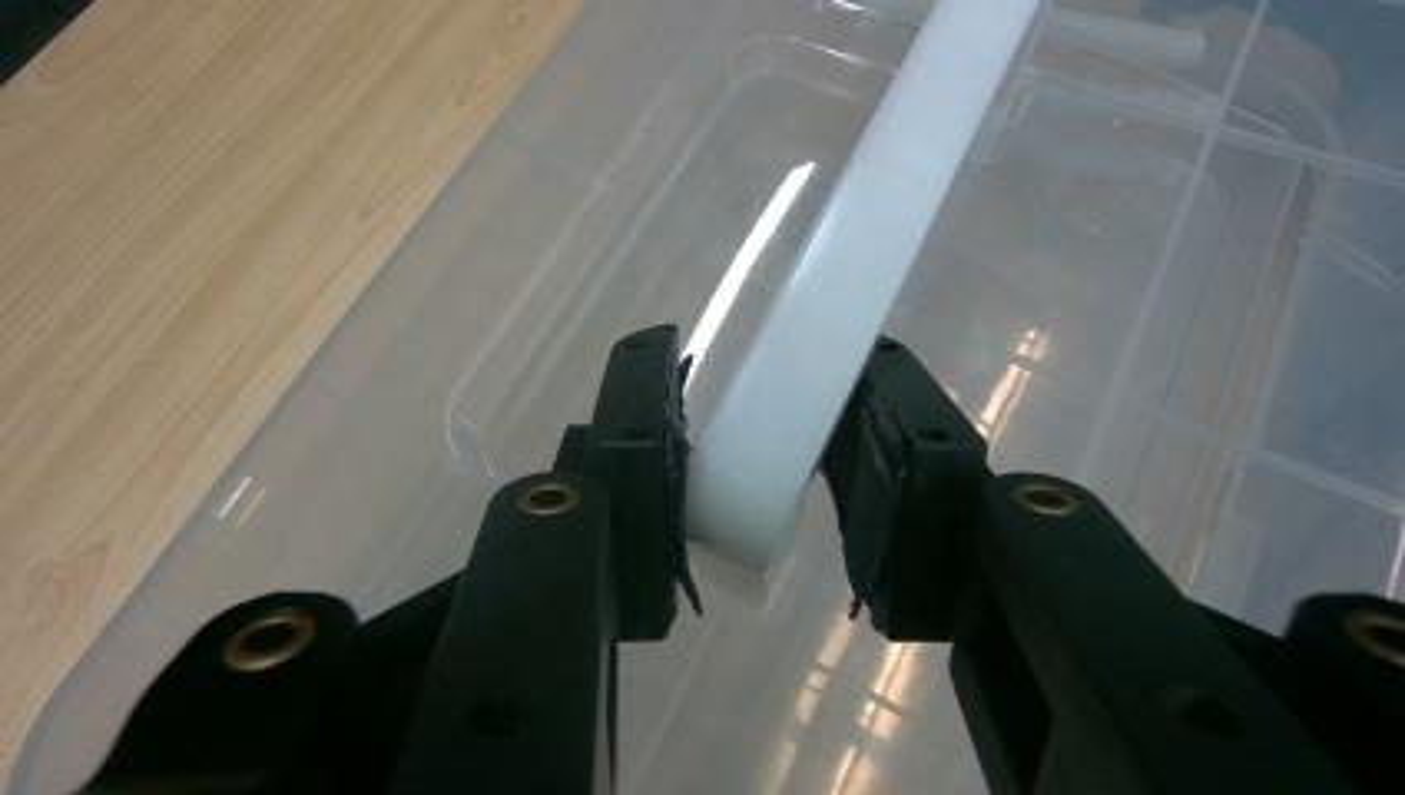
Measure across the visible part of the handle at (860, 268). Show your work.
Physical size: about 1.4 cm
Endpoints: (808, 243), (901, 287)
Size in the image = sqrt((901 - 808)^2 + (287 - 243)^2) = 103 px
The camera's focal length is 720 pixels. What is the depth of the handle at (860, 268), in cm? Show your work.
Distance = focal length * physical size / size in the image = 720 * 1.4 / 103 = 9.8 cm
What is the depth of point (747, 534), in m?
0.092
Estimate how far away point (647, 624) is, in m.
0.086
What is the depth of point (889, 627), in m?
0.087
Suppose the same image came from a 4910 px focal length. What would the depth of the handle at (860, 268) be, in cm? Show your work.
Distance = focal length * physical size / size in the image = 4910 * 1.4 / 103 = 66.7 cm
